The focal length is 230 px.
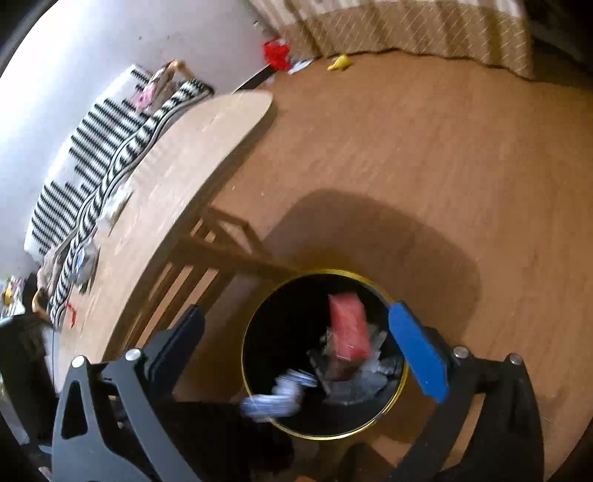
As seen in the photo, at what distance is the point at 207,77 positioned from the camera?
1.415 meters

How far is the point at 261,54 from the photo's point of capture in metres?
1.559

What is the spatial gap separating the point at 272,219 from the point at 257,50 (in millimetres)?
1860

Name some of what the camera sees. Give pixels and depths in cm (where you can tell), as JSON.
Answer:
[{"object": "light wooden table", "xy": [178, 156], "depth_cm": 32.3}, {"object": "red box", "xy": [348, 330]}, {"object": "striped sofa", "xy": [93, 148]}, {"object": "wrapper", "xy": [274, 400]}]

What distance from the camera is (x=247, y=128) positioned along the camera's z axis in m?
0.236

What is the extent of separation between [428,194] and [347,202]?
26.2 centimetres

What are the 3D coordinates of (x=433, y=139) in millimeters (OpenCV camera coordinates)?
(492, -379, 659)

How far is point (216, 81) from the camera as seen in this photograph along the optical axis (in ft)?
4.861

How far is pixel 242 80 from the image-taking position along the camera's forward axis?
1618mm

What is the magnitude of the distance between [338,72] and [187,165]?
58.69 inches

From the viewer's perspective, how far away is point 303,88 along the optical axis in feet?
4.269

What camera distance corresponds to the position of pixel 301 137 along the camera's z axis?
1.000m

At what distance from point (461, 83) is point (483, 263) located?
97.0cm

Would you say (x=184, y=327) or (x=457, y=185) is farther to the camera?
(x=457, y=185)

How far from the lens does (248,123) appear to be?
24.2cm

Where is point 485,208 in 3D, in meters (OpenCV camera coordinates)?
(0.534, -0.099, 0.480)

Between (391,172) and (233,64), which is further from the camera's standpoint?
(233,64)
